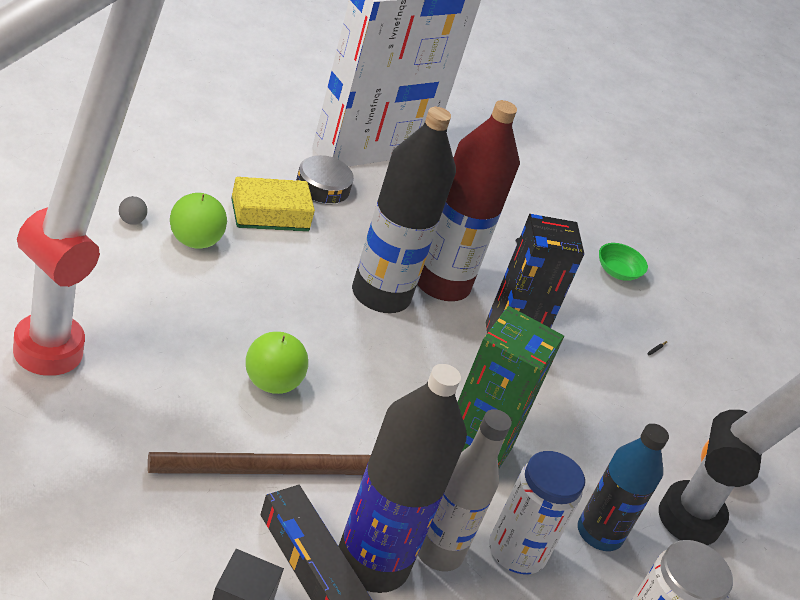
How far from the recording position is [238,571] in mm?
1340

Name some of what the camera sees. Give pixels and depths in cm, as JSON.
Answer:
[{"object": "box", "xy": [540, 270], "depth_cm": 167.7}, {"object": "jar", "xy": [537, 512], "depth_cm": 142.7}]

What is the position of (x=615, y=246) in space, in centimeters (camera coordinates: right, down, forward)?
(34.0, -8.4, 201.0)

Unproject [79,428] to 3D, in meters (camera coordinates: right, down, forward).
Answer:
(-0.378, 0.151, 1.500)

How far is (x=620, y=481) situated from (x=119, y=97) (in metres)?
0.71

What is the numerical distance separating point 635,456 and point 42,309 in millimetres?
714

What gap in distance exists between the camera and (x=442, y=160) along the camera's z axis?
1.64 metres

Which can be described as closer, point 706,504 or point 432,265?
point 706,504

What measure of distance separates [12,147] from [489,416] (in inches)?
35.25

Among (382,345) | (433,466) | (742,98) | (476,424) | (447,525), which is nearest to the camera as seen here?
(433,466)

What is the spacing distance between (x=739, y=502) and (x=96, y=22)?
4.258 ft

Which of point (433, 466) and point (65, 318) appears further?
point (65, 318)

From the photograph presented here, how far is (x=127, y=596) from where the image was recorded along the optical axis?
4.429ft

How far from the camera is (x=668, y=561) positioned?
1435 mm

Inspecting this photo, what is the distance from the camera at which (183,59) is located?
2133 mm

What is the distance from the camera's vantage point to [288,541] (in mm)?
1422

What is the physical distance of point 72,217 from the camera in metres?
1.42

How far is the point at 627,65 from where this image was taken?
98.86 inches
